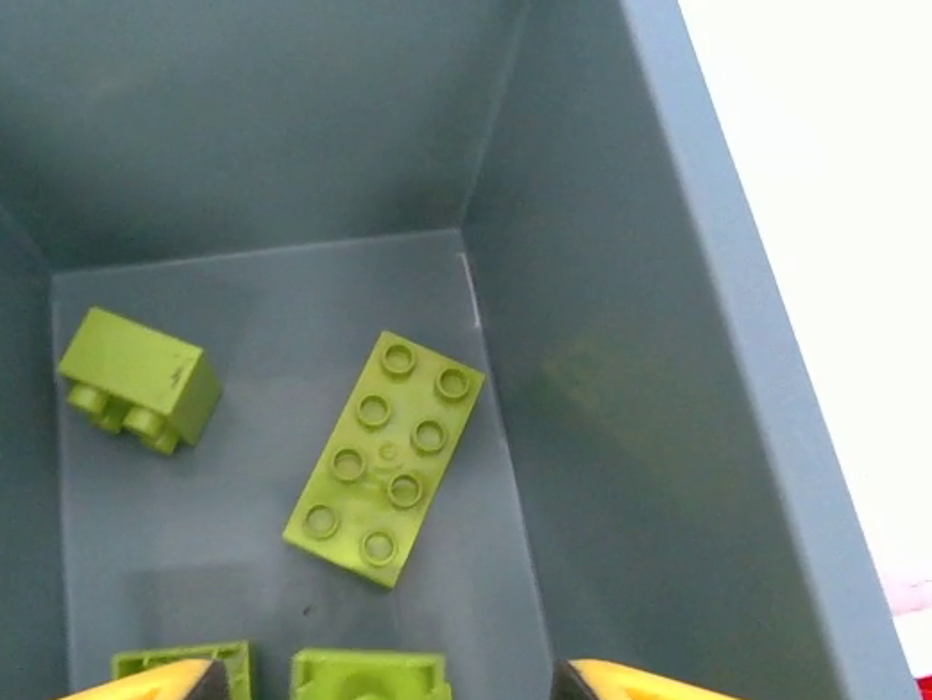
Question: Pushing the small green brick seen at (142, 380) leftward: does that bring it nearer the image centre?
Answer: no

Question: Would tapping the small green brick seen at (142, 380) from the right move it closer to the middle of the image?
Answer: no

